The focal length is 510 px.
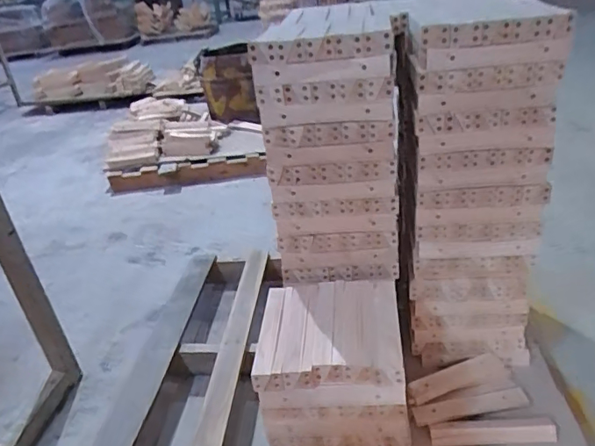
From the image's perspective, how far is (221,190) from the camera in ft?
9.481

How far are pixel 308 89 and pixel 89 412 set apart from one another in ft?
3.603

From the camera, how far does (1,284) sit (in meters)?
2.294

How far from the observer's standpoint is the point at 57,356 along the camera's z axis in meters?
1.519

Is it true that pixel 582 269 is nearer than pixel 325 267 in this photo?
No

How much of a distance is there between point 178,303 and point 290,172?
81.3cm

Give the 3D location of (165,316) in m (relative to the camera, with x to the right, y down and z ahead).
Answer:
(-0.432, 0.306, 1.669)

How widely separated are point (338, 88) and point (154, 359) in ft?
3.351

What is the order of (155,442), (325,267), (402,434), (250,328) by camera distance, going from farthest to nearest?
(250,328) → (155,442) → (325,267) → (402,434)

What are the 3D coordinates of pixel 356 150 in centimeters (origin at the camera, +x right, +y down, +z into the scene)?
(11.7, -14.2, 100.6)

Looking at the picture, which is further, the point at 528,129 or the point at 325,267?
the point at 325,267

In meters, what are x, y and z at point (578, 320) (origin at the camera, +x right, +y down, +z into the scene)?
(0.809, 0.279, 1.456)

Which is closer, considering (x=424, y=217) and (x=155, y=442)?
(x=424, y=217)

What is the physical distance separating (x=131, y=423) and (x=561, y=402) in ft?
3.469

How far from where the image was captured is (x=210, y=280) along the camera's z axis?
6.503 feet

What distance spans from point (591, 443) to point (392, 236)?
1.965 ft

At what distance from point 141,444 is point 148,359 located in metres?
0.254

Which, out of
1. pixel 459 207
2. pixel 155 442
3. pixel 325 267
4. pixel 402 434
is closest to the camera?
pixel 402 434

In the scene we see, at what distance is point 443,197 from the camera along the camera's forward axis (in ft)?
3.362

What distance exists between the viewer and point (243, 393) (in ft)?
4.492

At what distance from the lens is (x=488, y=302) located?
113.2 cm

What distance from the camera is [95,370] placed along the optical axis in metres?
1.596

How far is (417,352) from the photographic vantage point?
1.244 metres
